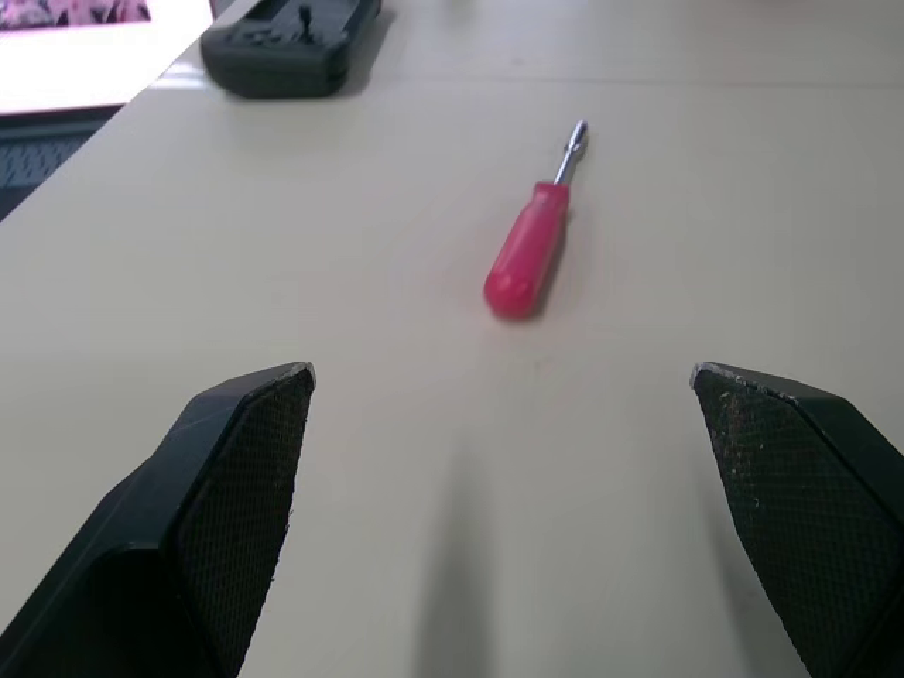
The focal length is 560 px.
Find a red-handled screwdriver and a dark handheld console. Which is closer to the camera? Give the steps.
Red-handled screwdriver: pixel (528, 262), depth ~ 22.6 cm
Dark handheld console: pixel (290, 33), depth ~ 39.2 cm
Compare the depths: 22.6 < 39.2
Closer to the camera: red-handled screwdriver
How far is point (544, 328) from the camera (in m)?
0.223
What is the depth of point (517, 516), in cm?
16.4
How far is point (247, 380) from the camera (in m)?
0.084
